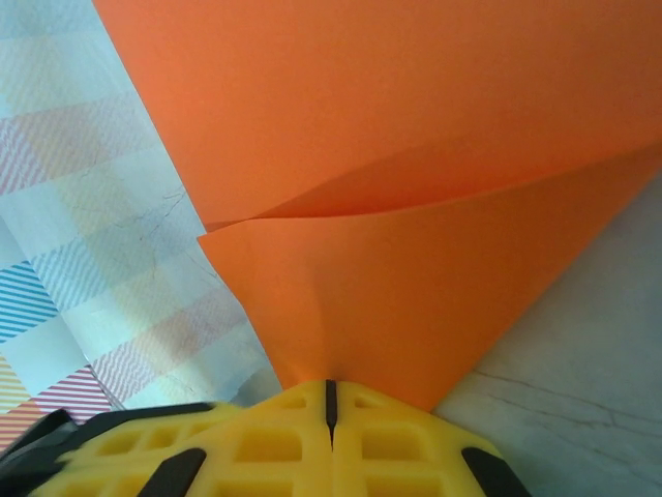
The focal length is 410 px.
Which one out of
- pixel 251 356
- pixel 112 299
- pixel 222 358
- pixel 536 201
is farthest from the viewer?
pixel 112 299

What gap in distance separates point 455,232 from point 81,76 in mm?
121

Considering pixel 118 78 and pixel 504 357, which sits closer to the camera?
pixel 504 357

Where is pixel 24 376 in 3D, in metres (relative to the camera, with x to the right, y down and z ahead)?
(-0.410, 0.172, 0.547)

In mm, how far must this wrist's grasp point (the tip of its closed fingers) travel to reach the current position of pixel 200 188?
59

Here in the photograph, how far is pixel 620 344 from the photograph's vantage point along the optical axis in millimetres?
46

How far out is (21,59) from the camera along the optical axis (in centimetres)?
15.1

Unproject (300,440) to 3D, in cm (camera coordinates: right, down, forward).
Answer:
(-0.4, 3.2, 6.8)

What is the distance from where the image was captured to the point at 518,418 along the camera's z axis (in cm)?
6.1

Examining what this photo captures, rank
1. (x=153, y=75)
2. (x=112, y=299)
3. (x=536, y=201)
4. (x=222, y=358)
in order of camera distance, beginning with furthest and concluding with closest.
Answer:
(x=112, y=299), (x=222, y=358), (x=153, y=75), (x=536, y=201)

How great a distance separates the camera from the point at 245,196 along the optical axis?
0.085 metres

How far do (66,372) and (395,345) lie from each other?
25.85 inches

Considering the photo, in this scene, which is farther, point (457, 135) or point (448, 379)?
point (448, 379)

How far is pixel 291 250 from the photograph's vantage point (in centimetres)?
7.8

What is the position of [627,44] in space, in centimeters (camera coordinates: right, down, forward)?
(2.5, -1.7, 3.3)

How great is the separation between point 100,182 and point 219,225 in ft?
0.265

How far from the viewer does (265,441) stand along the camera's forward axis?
7.0 centimetres

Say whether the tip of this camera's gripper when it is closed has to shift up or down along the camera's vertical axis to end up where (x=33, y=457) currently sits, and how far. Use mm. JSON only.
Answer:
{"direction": "down", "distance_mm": 20}

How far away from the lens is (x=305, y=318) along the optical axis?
0.087 m

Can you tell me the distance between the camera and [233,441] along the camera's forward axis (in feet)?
0.214

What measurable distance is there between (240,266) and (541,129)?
7.4cm

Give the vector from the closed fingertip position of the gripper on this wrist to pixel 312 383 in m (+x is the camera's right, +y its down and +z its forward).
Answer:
(-0.004, -0.006, -0.006)

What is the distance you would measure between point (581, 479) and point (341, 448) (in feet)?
0.114

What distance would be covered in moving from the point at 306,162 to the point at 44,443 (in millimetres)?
114

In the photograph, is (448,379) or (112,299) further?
(112,299)

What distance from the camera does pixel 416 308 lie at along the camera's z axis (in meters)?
0.062

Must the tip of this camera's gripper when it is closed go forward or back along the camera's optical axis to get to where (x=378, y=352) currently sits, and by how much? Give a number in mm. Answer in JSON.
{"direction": "back", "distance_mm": 18}
